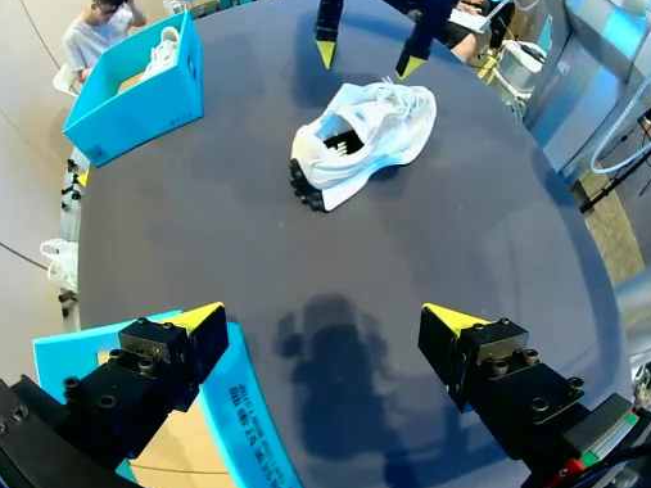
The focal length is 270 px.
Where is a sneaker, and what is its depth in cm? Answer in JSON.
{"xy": [360, 134], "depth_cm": 34.0}
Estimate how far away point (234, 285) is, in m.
0.348
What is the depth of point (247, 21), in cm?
72.1
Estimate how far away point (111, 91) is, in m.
0.563
